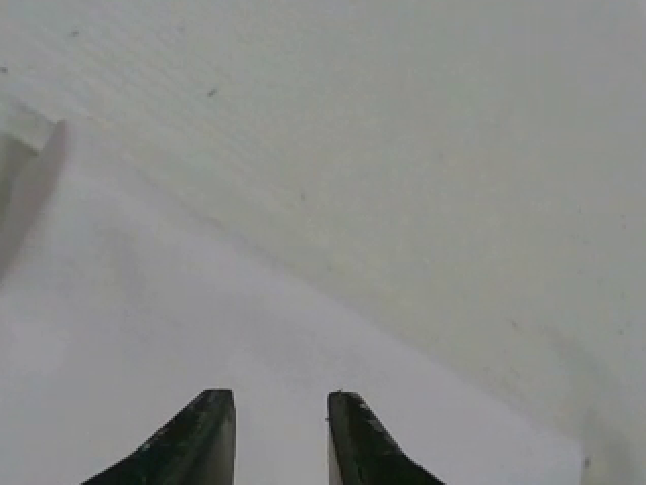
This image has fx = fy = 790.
(1) Distance of point (303, 356) from the lens? Roughly is fine.
Solution: 30 cm
(2) Depth of point (281, 455) from the viewer? Roughly is fine.
Solution: 28 cm
(3) Camera-wise, point (563, 15) or point (171, 149), which is closer?
Solution: point (171, 149)
(4) How far into the scene is point (557, 72), counting from the camera? Roughly is fine.
Solution: 52 cm
